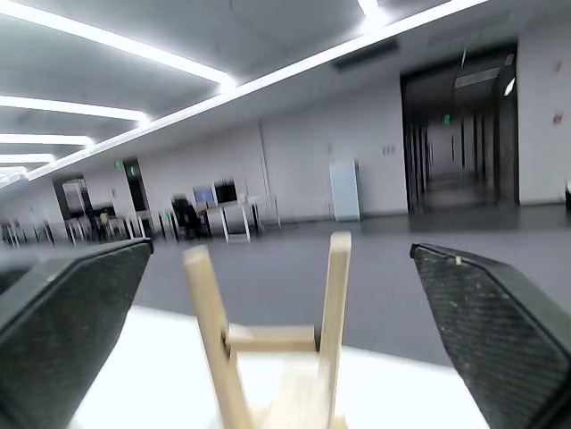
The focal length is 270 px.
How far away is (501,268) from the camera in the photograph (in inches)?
2.55

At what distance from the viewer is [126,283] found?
82 mm

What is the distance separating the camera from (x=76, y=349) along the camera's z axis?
0.064 m

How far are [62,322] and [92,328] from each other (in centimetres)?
1.0

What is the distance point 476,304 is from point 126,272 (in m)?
0.096

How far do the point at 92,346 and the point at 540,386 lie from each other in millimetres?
99

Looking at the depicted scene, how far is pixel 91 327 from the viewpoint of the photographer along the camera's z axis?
69mm

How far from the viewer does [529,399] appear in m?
0.052

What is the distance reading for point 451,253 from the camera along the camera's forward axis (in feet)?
0.254

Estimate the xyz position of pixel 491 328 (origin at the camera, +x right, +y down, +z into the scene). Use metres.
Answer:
(0.047, 0.023, 0.062)

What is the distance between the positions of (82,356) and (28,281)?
0.85 inches

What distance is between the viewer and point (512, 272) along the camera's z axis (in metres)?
0.064

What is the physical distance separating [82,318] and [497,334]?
0.097 meters

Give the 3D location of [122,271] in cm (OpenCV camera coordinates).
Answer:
(-4.8, 1.2, 8.0)

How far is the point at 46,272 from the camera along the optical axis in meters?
0.061

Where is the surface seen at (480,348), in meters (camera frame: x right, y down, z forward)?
(0.048, 0.029, 0.066)

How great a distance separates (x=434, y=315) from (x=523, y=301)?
0.031 meters

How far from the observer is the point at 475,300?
66 millimetres
